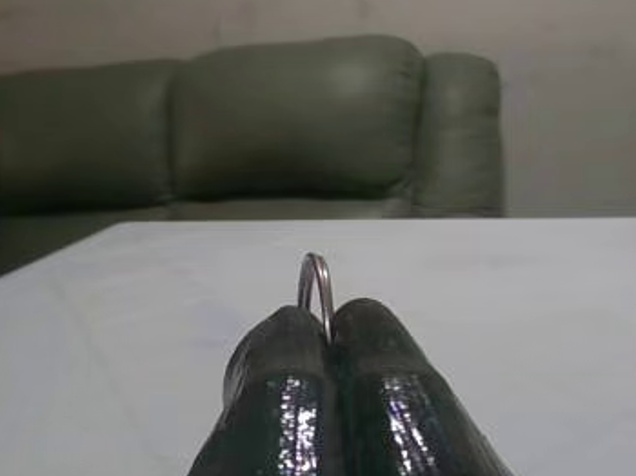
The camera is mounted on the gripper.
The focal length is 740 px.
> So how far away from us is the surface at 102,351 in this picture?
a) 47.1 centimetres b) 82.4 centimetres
a) 47.1 centimetres
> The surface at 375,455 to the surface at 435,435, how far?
0.6 centimetres
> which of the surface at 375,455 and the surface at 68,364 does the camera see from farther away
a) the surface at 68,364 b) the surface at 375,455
a) the surface at 68,364
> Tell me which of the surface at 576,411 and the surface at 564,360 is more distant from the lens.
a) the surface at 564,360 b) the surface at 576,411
a) the surface at 564,360
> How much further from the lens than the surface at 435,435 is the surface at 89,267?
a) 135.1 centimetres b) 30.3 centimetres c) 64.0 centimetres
c) 64.0 centimetres
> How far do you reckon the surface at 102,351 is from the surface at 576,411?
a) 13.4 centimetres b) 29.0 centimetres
b) 29.0 centimetres
